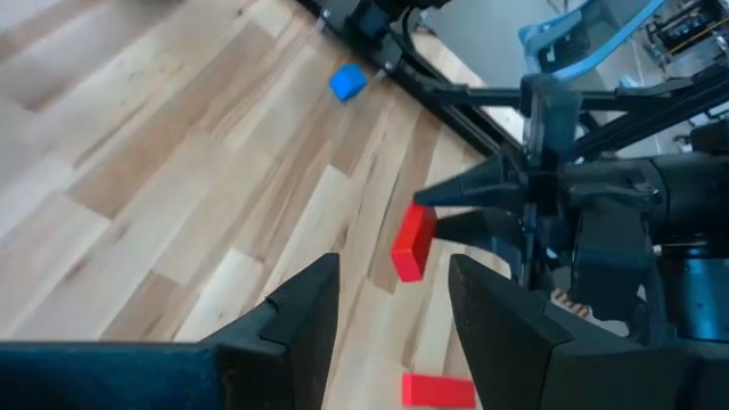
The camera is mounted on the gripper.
[request] Set the gripper width for the blue block at column 347, row 83: how wide is it (inches)?
[reply] around 1.8 inches
[request] Okay, the blue block at column 347, row 83 versus the red block at column 411, row 248: which one's closer to the camera?
[reply] the red block
